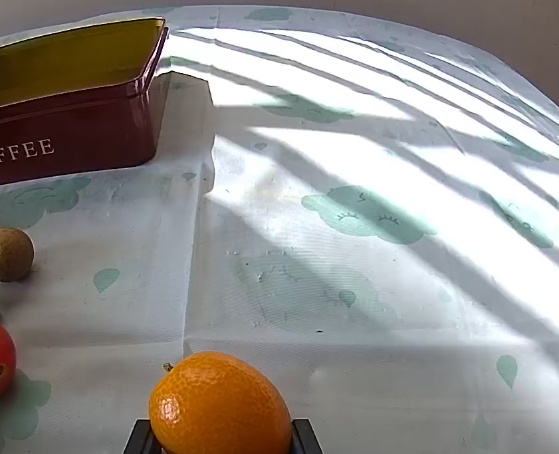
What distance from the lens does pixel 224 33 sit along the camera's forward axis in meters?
0.452

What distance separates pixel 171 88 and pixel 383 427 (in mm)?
286

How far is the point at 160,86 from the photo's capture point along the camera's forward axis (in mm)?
259

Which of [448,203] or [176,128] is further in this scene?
[176,128]

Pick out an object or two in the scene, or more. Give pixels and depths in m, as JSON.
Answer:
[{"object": "small oval kumquat", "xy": [223, 420], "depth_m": 0.092}]

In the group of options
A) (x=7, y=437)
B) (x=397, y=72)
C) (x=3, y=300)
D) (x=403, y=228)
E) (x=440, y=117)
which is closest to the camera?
(x=7, y=437)

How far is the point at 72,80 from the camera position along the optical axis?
1.078 ft

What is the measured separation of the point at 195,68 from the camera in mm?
351

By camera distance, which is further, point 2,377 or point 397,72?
point 397,72

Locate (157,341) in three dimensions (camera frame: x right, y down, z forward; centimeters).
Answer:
(-4.4, 4.1, 13.8)

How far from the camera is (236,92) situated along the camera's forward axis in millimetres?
309

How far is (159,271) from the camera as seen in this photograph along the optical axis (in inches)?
6.44

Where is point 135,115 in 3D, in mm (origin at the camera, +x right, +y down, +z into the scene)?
(-74, -63, 206)

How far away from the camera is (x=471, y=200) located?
0.764ft

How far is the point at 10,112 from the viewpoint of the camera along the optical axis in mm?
183

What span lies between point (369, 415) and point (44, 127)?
21.0 cm

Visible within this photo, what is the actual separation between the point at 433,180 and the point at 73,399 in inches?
8.82

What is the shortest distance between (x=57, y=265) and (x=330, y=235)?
0.411 feet
